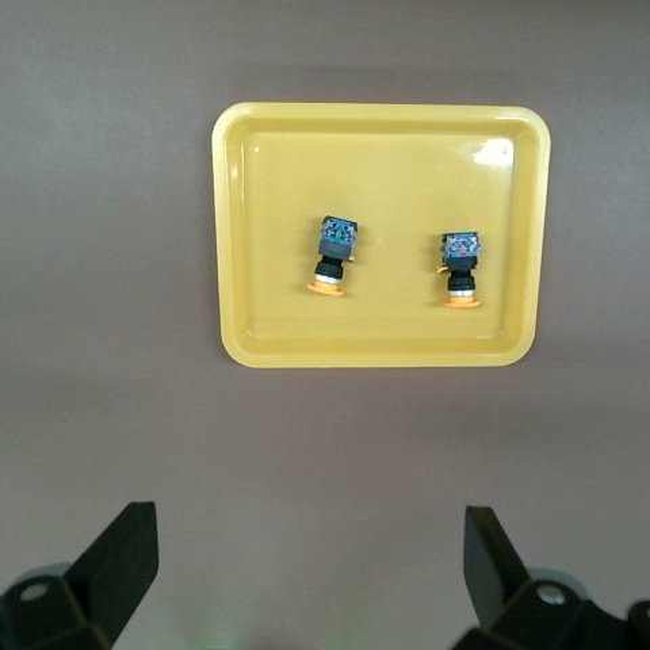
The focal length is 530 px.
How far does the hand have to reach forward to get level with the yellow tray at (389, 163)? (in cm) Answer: 40.2 centimeters
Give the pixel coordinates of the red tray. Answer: This image doesn't seem to have a red tray in it.
